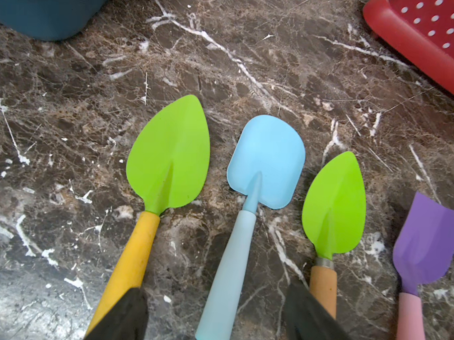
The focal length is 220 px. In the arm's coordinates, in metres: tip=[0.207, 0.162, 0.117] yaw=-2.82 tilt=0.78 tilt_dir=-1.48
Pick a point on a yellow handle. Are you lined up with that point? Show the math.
Yellow handle: pixel (133, 261)
Going straight down, the gripper lands at: (190, 268)
Gap right in the picture ≈ -0.047 m
Gap up in the picture ≈ 0.007 m
Picture right, in the arm's axes = (cos(yaw), sin(yaw)) = (cos(-2.82), sin(-2.82)) = (-0.949, -0.316)
Picture up, in the arm's axes = (-sin(yaw), cos(yaw)) = (0.316, -0.949)
Move = gap right × picture right + gap up × picture up = -0.047 × (-0.949, -0.316) + 0.007 × (0.316, -0.949) = (0.047, 0.008) m
New position = tip + move = (0.207, 0.162) + (0.047, 0.008) = (0.254, 0.170) m
Distance to move = √(0.047² + 0.008²) = 0.048 m
Lined up (within 0.02 m)? 0.048 ≥ 0.02, so no
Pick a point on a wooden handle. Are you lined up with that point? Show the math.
Wooden handle: pixel (324, 288)
Going straight down, the gripper lands at: (190, 268)
Gap right in the picture ≈ 0.117 m
Gap up in the picture ≈ -0.016 m
Picture right, in the arm's axes = (cos(yaw), sin(yaw)) = (cos(-2.82), sin(-2.82)) = (-0.949, -0.316)
Picture up, in the arm's axes = (-sin(yaw), cos(yaw)) = (0.316, -0.949)
Move = gap right × picture right + gap up × picture up = 0.117 × (-0.949, -0.316) + (-0.016) × (0.316, -0.949) = (-0.116, -0.022) m
New position = tip + move = (0.207, 0.162) + (-0.116, -0.022) = (0.091, 0.140) m
Distance to move = √((-0.116)² + (-0.022)²) = 0.118 m
Lined up (within 0.02 m)? 0.118 ≥ 0.02, so no
